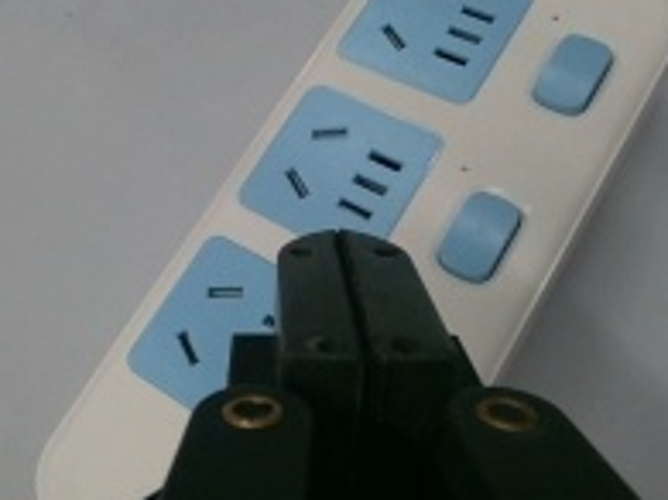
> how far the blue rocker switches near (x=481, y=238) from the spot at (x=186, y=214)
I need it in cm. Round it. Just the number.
8
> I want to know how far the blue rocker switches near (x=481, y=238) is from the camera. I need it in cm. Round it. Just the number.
15
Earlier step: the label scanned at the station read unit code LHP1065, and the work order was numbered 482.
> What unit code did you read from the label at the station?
LHP1065
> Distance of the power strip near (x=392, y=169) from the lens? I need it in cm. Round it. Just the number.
16
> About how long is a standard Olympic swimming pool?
A standard Olympic swimming pool is 50 metres long.
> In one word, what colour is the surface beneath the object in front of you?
Grey
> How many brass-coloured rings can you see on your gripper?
There are two brass-coloured rings on the gripper.
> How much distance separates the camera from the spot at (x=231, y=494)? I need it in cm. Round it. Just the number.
6
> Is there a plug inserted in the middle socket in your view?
No, the middle socket is empty.
